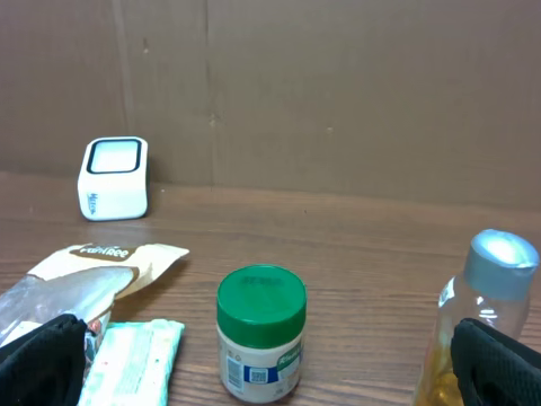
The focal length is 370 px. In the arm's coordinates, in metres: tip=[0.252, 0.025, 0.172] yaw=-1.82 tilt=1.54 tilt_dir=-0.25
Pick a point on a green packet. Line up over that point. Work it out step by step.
Green packet: pixel (131, 368)
Going straight down, the gripper lands: below the image
Gap right in the image ≈ -0.104 m
Gap up in the image ≈ 0.119 m
Image right, in the arm's axes = (cos(yaw), sin(yaw)) = (cos(-1.82), sin(-1.82)) = (-0.247, -0.969)
Image up, in the arm's axes = (-sin(yaw), cos(yaw)) = (0.969, -0.247)
Move = gap right * image right + gap up * image up = -0.104 * (-0.247, -0.969) + 0.119 * (0.969, -0.247) = (0.141, 0.071) m
Goal = tip + move = (0.252, 0.025) + (0.141, 0.071) = (0.393, 0.096) m
Distance to move = sqrt(0.141^2 + 0.071^2) = 0.158 m
Lined up before moving (within 0.02 m)? 0.158 >= 0.02, so no
